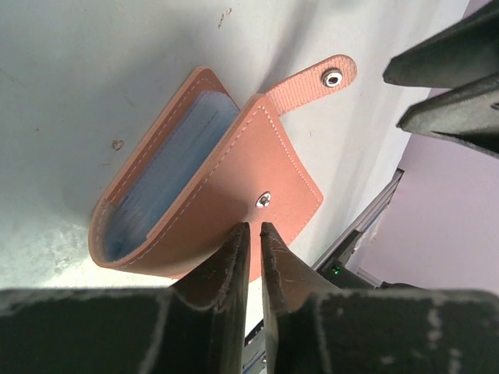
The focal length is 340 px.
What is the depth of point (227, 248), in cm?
10.8
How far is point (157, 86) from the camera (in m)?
0.109
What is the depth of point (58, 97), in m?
0.086
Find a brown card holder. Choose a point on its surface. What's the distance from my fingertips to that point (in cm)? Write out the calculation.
Where the fingertips would meet: at (253, 228), depth ≈ 14.9 cm
Brown card holder: at (251, 186), depth ≈ 13.1 cm
Forward = object depth − fingertip depth = 13.1 − 14.9 = -1.8 cm
Right of the fingertips ≈ 0.0 cm
Down from the fingertips ≈ -1.8 cm
Distance = √(forward² + right² + down²) = √((-1.8)² + 0.0² + (-1.8)²) = 2.5 cm
